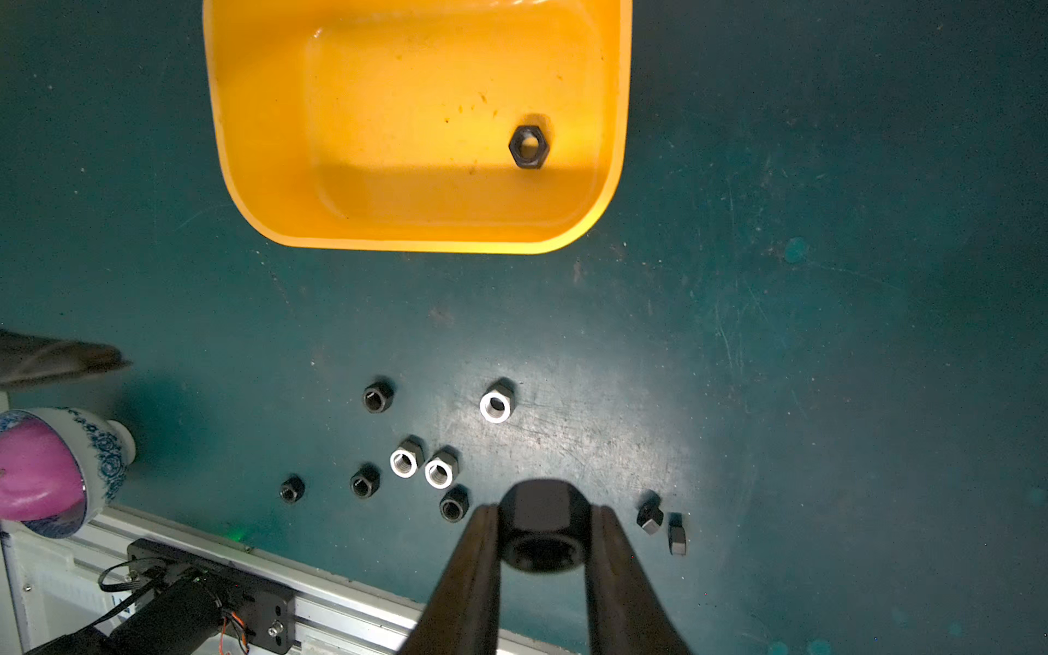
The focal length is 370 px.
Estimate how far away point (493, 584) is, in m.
0.073
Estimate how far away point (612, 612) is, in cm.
6.5
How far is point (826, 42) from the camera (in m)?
0.216
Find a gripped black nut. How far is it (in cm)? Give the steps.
Location: (543, 510)
Opposite edges: (545, 479), (545, 572)
Size in the image = 572 − 479 = 93 px
Real size ≈ 2.0 cm
Depth = focal length × real size / size in the image = 370 × 2.0 / 93 = 8.0 cm
